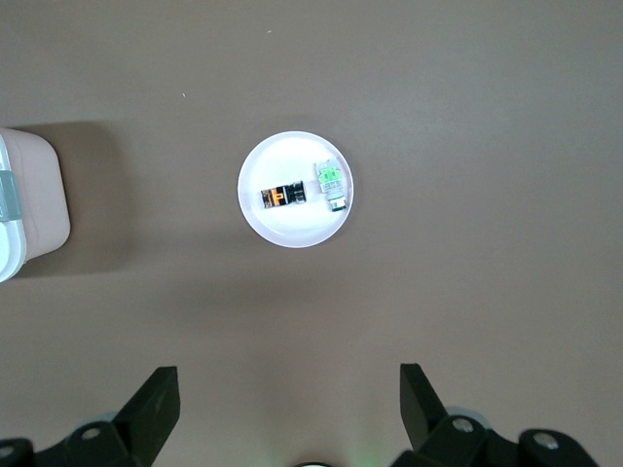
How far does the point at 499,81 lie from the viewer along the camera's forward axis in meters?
0.568

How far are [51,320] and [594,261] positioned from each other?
94.4 centimetres

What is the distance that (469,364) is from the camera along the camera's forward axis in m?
0.648

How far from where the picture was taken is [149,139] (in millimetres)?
615

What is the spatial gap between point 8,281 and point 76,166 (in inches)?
9.97

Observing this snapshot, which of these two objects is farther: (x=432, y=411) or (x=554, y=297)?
(x=554, y=297)

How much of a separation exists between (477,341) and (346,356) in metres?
0.226

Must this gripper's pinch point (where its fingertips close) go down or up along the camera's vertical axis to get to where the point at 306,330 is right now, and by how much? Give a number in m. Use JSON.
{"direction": "down", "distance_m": 0.106}

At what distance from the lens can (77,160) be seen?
2.057 ft

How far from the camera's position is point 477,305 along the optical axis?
63.0 cm

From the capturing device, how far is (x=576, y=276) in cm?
61.1

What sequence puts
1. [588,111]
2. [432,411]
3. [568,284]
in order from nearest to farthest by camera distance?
[432,411]
[588,111]
[568,284]

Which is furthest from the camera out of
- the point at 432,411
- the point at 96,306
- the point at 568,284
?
the point at 96,306

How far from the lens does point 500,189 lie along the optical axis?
1.952ft

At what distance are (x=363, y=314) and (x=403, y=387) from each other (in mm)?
512

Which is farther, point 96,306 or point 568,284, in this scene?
point 96,306

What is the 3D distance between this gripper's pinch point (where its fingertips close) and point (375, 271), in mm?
480

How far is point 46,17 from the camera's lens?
592 mm

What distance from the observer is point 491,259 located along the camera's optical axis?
615mm

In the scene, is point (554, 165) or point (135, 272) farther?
point (135, 272)

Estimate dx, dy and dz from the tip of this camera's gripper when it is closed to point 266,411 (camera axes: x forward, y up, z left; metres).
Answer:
(0.523, -0.263, 0.077)

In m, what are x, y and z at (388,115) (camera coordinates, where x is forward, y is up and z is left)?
(0.586, 0.187, -0.117)

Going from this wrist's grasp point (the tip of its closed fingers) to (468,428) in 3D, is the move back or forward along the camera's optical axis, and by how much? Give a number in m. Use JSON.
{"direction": "back", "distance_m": 0.062}

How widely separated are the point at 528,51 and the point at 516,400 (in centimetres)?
57.5

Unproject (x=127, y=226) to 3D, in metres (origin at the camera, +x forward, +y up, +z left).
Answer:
(0.642, 0.015, 0.320)

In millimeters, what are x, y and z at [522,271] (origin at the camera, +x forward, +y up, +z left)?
(615, -61, -342)

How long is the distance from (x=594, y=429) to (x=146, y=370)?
0.803 metres
